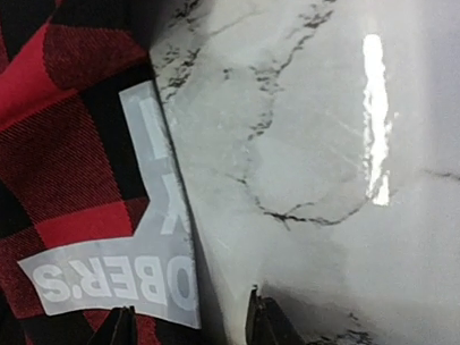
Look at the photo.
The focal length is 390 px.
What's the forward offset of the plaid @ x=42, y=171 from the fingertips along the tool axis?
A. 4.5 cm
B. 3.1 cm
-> A. 4.5 cm
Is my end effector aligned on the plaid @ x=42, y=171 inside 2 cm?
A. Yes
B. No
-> B. No
